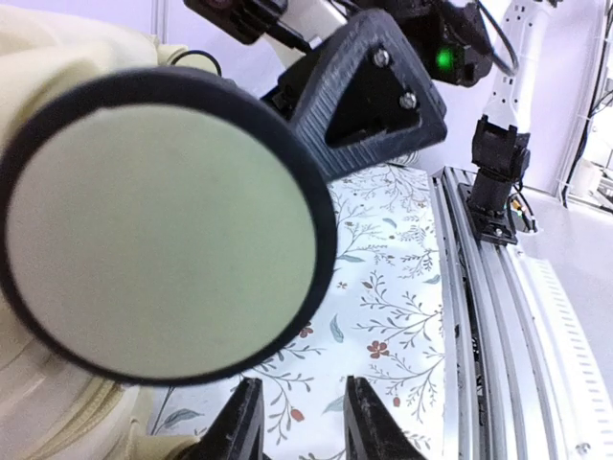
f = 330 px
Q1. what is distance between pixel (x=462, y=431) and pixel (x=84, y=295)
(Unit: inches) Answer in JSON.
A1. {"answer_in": 9.4}

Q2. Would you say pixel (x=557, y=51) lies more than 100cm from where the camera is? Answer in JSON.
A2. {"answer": false}

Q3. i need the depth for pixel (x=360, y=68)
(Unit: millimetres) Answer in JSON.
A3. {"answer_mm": 122}

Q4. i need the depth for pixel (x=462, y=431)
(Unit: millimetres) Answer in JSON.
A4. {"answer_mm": 177}

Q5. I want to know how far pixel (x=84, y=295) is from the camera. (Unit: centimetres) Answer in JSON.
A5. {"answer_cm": 3.8}

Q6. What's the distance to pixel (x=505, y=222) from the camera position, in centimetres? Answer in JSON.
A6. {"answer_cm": 42.8}

